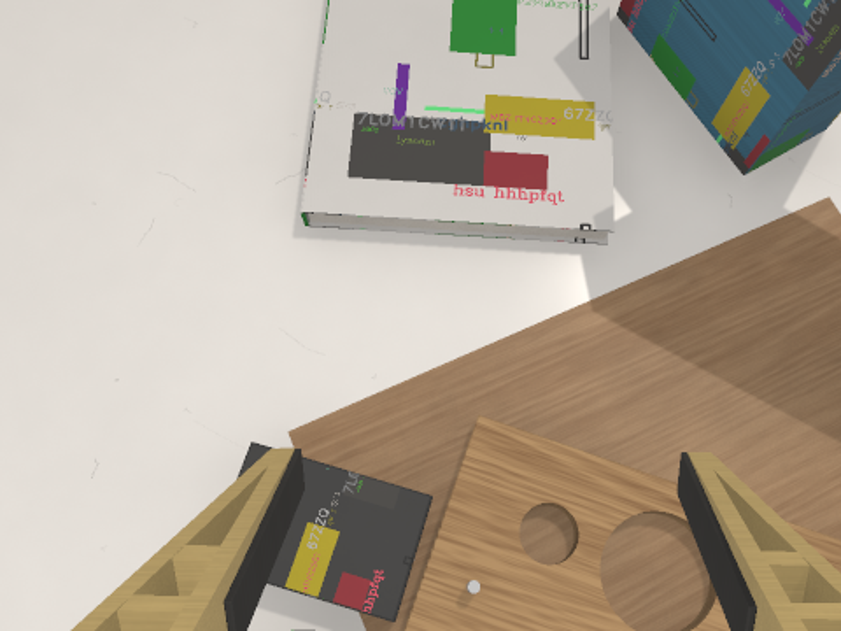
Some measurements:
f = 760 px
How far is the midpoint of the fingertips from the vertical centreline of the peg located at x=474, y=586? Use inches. 0.7 in.
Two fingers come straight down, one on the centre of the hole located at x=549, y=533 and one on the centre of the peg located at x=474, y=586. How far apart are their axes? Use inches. 1.4 in.
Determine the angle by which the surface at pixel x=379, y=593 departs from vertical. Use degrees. 90 degrees.
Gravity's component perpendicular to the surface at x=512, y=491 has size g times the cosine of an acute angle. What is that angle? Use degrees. 0 degrees.
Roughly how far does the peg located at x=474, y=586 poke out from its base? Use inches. 0.4 in.
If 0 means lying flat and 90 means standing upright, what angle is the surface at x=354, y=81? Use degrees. 0 degrees.
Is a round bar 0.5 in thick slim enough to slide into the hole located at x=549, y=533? Yes.
